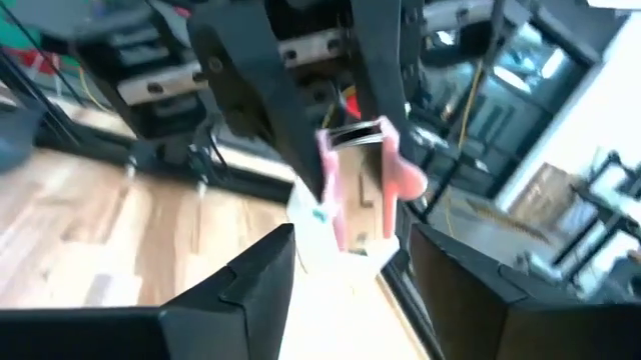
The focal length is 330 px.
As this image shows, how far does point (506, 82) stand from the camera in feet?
14.158

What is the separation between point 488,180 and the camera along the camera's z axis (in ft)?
16.111

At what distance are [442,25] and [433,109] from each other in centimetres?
419.2

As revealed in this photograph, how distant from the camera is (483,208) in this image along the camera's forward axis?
4.683 metres

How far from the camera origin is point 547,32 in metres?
4.041

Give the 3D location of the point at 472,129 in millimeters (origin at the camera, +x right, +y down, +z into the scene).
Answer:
(2032, -705, 4544)

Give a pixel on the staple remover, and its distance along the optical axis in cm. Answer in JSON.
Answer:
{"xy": [362, 185], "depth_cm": 9.3}

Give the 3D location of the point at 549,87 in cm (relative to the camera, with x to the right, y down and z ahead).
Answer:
(299.5, -124.6, 434.3)

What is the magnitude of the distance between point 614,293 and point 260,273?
3057mm

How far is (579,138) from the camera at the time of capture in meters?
4.358

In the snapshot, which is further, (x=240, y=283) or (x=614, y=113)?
(x=614, y=113)

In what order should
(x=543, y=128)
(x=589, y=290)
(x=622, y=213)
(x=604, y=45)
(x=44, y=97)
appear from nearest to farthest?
(x=44, y=97), (x=622, y=213), (x=589, y=290), (x=604, y=45), (x=543, y=128)

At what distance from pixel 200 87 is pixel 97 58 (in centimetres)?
4.0

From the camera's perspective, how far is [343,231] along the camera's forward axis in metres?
0.106

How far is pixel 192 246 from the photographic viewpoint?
1.377 feet

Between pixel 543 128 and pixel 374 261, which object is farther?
pixel 543 128

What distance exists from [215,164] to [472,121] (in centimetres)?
455.4

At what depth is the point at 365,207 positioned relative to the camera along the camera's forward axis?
0.326ft
